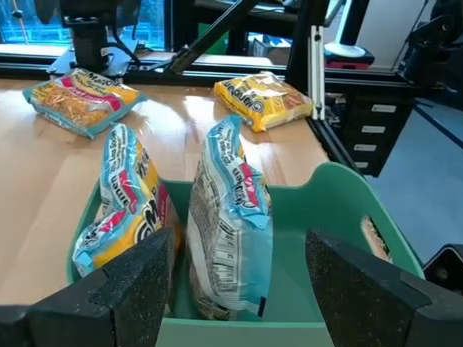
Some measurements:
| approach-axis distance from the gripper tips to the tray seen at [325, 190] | 165 millimetres |
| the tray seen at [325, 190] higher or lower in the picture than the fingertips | Higher |
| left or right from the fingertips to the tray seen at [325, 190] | Right |
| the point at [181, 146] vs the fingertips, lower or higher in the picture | Higher |
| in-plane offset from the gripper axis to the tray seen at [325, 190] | 91 millimetres right; 46 millimetres down |
